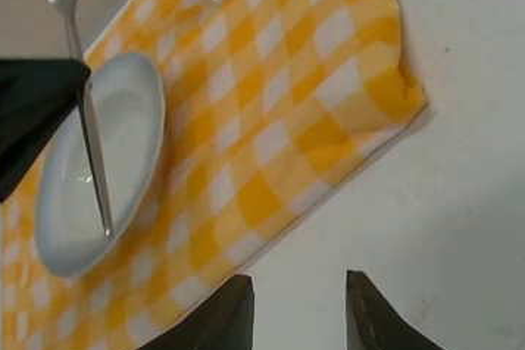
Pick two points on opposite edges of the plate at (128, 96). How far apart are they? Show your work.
Physical span ~ 17.6 cm
Edges: (50, 271), (147, 58)
Span in the image = sqrt((147 - 50)**2 + (271 - 58)**2) = 234 px
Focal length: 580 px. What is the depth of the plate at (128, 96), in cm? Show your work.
Depth = focal length * physical span / span in the image = 580 * 17.6 / 234 = 43.6 cm
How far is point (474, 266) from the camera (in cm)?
25.1
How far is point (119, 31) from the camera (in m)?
0.55
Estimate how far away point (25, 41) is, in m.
0.62
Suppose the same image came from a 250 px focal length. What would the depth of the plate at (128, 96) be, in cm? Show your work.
Depth = focal length * physical span / span in the image = 250 * 17.6 / 234 = 18.8 cm
